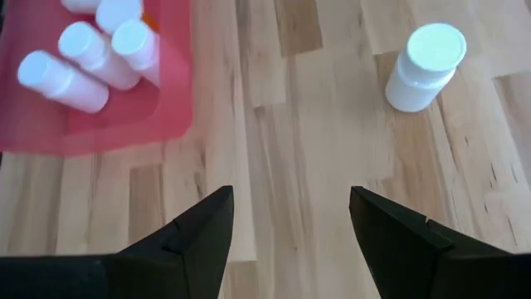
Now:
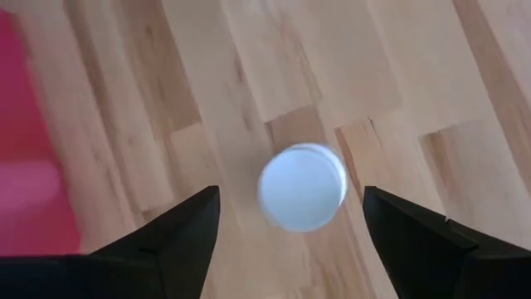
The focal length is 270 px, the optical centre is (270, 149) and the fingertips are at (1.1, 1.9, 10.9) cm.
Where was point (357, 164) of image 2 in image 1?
[442, 93]
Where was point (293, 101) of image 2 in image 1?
[398, 44]
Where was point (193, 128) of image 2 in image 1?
[315, 52]
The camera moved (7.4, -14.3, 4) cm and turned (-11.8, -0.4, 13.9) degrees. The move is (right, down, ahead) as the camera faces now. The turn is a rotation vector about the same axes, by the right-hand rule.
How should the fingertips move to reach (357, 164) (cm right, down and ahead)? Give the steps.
Match in image 1: (442, 93)
Lens distortion: small
Corrected for the turn = (442, 93) rotated by (11.8, 0.4, -13.9) degrees = (432, -13)
Disparity in y = -13 − 164 = -177 px
Pixels from centre = -13 − 149 = -162 px
Depth = (focal length × move down − pixels from centre × move ahead) / disparity = (270 × (-14.3) − (-162) × 4) / (-177) = (-3861 − (-648)) / (-177) = -3213 / (-177) = 18.2 cm
Right of the camera = (x − centre x) × depth / focal length = (357 − 270) × 18.2 / 270 = 5.9 cm
Down from the camera = (y − centre y) × depth / focal length = (164 − 149) × 18.2 / 270 = 1.0 cm
From the fingertips = (right, down, depth) − fingertips = (5.9, 1.0, 18.2) − (1.1, 1.9, 10.9) = (4.8, -0.9, 7.3) cm
Would closing now pinch that exact spot? no
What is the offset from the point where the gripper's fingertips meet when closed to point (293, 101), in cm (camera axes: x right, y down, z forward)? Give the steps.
Match in image 1: (398, 44)
Lens distortion: small
Corrected for the turn = (398, 44) rotated by (11.8, 0.4, -13.9) degrees = (376, -60)
Disparity in y = -60 − 101 = -161 px
Pixels from centre = -60 − 149 = -209 px
Depth = (focal length × move down − pixels from centre × move ahead) / disparity = (270 × (-14.3) − (-209) × 4) / (-161) = (-3861 − (-836)) / (-161) = -3025 / (-161) = 18.8 cm
Right of the camera = (x − centre x) × depth / focal length = (293 − 270) × 18.8 / 270 = 1.6 cm
Down from the camera = (y − centre y) × depth / focal length = (101 − 149) × 18.8 / 270 = -3.3 cm
From the fingertips = (right, down, depth) − fingertips = (1.6, -3.3, 18.8) − (1.1, 1.9, 10.9) = (0.5, -5.2, 7.9) cm
Would closing now pinch that exact spot? no
